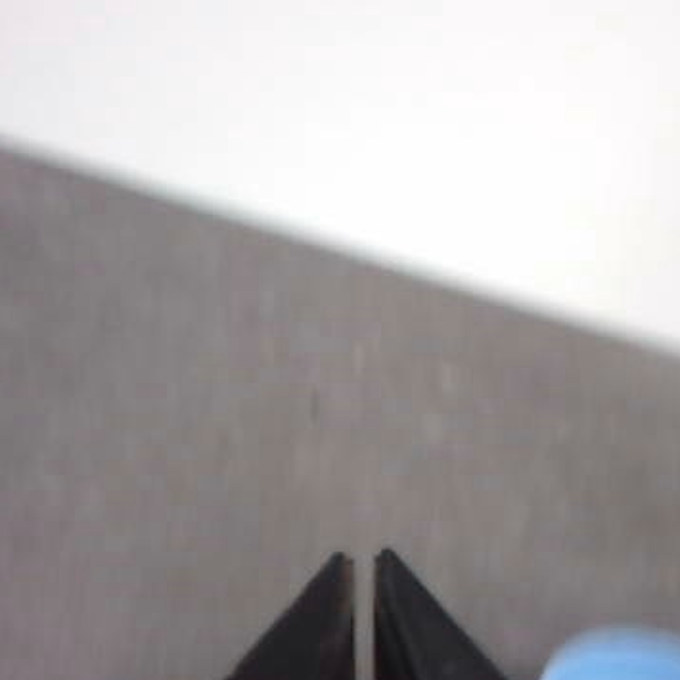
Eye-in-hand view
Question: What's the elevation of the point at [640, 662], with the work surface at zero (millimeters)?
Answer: 48

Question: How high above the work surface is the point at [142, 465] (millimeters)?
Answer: 0

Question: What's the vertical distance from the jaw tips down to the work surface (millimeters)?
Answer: 170

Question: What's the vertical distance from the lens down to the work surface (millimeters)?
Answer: 247

